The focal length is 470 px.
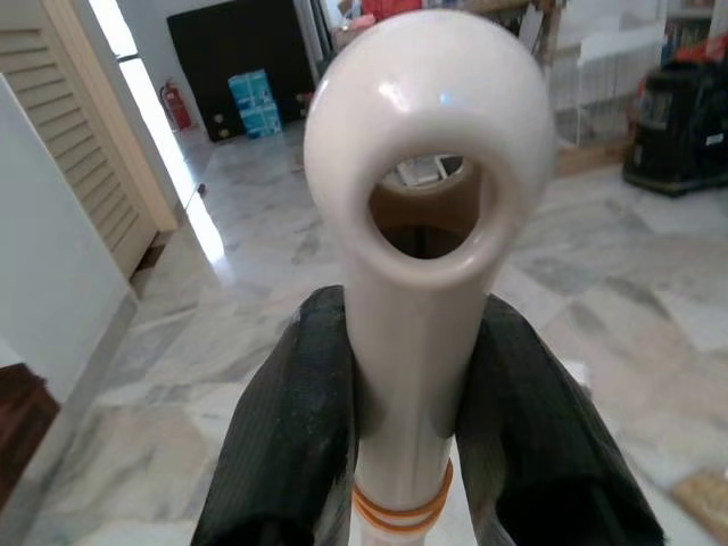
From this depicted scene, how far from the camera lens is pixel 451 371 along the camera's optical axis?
2.90 inches

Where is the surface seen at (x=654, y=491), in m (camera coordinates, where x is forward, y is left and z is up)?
(0.832, -0.513, -0.396)

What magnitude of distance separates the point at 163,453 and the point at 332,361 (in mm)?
1229

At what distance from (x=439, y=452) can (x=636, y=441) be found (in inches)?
39.42

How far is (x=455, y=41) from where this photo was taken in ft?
0.217

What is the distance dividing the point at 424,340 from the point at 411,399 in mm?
14

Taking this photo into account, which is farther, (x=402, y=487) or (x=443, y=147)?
(x=402, y=487)

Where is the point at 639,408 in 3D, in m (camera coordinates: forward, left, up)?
(0.954, -0.558, -0.284)

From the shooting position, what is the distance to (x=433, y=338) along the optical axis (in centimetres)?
6.6

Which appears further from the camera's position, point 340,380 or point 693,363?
point 693,363

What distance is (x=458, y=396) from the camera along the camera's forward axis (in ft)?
0.269

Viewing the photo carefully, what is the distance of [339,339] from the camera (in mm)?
70

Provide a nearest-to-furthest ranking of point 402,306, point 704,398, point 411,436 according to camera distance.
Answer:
1. point 402,306
2. point 411,436
3. point 704,398

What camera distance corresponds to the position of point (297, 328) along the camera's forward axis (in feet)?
0.263

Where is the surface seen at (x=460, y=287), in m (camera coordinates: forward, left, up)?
(0.061, -0.012, -0.002)

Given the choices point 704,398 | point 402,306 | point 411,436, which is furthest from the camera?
point 704,398

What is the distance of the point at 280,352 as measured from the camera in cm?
7.8

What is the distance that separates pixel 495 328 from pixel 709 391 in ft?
3.711

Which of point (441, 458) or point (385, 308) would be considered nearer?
point (385, 308)

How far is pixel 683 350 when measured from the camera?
105.0cm

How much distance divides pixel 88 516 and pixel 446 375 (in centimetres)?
123.2

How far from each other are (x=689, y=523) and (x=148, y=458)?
3.667 ft

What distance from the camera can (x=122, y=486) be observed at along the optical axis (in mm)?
1055
